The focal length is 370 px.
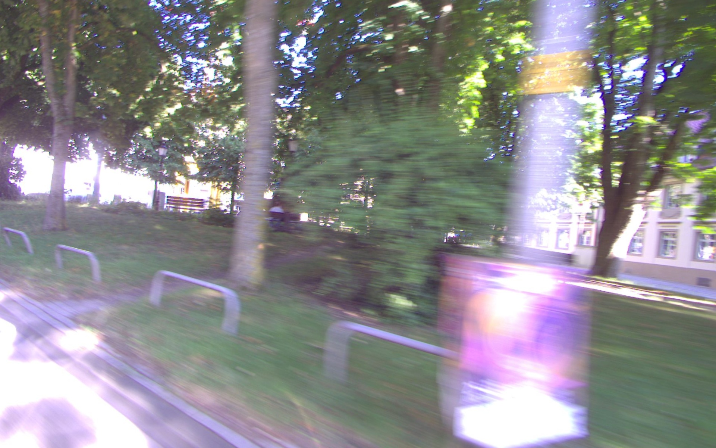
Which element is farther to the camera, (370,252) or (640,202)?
(640,202)

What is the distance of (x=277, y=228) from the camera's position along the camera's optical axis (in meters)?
16.3

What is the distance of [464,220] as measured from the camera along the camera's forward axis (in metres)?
4.37

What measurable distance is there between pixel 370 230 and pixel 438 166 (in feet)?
4.38

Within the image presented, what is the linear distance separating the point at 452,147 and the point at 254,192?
290cm

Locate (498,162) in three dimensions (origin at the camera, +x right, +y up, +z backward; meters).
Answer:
(1.82, 0.91, -4.83)

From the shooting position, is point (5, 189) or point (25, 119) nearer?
point (25, 119)

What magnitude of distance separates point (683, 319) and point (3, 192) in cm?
2876

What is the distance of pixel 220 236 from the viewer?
11455mm

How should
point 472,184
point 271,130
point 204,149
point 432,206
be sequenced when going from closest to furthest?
point 432,206 → point 472,184 → point 271,130 → point 204,149

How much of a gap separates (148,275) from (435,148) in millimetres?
5225

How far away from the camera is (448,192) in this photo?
14.0 feet

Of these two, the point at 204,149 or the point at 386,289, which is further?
the point at 204,149

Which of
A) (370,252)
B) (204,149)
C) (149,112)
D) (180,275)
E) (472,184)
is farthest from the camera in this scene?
(204,149)

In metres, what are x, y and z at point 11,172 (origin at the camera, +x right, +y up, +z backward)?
(-19.21, 3.28, -20.32)

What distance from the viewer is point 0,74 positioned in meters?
16.1

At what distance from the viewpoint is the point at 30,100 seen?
1598cm

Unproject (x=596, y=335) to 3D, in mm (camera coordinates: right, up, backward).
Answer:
(3085, -1266, -4799)

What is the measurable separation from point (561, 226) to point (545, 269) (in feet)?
0.96

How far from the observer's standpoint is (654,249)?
27.4m

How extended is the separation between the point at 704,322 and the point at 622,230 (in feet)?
32.7

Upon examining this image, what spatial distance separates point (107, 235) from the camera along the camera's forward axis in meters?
10.4

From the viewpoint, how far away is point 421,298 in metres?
4.74
